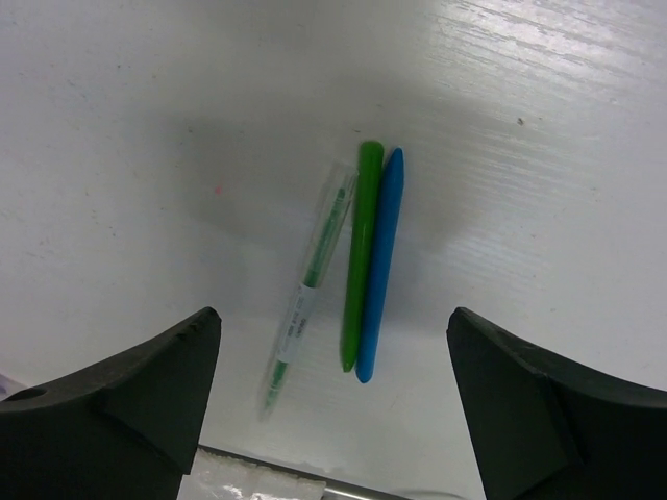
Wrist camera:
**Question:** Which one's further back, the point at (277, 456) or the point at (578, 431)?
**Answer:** The point at (277, 456)

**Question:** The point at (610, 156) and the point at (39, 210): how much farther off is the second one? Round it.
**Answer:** 4 centimeters

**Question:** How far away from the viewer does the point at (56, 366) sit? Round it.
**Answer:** 23 centimeters

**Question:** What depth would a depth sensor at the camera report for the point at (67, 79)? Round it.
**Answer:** 14 centimeters

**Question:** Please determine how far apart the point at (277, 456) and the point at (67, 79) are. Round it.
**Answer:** 23 centimeters

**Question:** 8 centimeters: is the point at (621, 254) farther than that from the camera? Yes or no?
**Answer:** Yes

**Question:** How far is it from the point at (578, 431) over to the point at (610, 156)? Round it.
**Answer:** 11 centimeters

